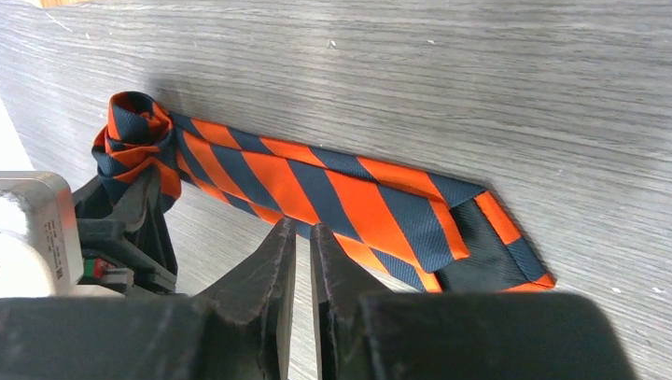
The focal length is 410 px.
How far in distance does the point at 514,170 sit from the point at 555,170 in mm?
14

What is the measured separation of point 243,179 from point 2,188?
137 mm

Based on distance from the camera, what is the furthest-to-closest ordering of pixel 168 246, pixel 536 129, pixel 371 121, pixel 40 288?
pixel 168 246 → pixel 371 121 → pixel 536 129 → pixel 40 288

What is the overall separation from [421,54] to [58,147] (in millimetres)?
454

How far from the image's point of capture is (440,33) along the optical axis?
0.148 metres

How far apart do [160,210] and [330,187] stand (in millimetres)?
124

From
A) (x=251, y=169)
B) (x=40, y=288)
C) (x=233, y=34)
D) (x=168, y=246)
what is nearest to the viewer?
(x=40, y=288)

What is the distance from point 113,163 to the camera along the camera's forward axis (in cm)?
22.7

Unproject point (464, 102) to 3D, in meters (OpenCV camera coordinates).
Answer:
(0.048, -0.033, 0.155)

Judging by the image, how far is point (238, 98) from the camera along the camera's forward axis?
0.742ft

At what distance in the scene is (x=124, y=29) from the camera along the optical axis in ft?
0.846

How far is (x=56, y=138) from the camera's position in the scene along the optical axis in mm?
428

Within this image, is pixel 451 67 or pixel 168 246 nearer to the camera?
pixel 451 67

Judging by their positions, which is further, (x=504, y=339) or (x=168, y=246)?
(x=168, y=246)

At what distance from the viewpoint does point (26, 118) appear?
0.459 m

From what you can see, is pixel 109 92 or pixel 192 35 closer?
pixel 192 35

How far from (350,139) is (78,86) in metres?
0.282

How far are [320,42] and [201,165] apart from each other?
12.3 cm

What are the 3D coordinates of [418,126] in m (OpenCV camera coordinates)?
(0.034, -0.027, 0.171)

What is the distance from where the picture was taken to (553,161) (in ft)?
0.485

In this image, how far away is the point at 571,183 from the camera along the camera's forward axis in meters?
0.148

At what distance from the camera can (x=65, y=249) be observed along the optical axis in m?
0.123

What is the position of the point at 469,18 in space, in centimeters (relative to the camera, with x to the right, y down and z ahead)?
(4.6, -5.9, 14.0)
